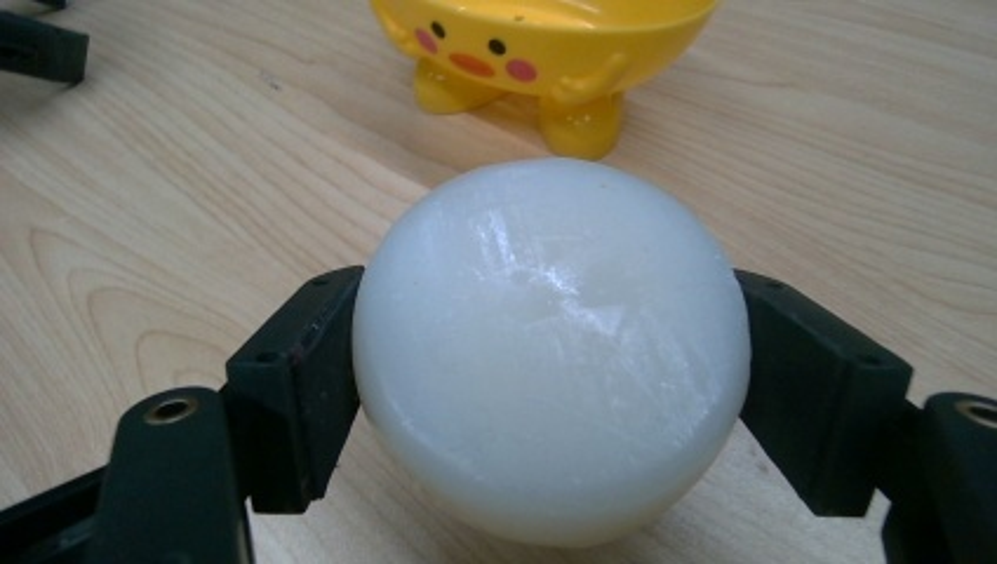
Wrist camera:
Seen from the camera, the small yellow duck-faced bowl lies at a depth of 14.8 centimeters.
The white ball measures 5.9 centimeters across.
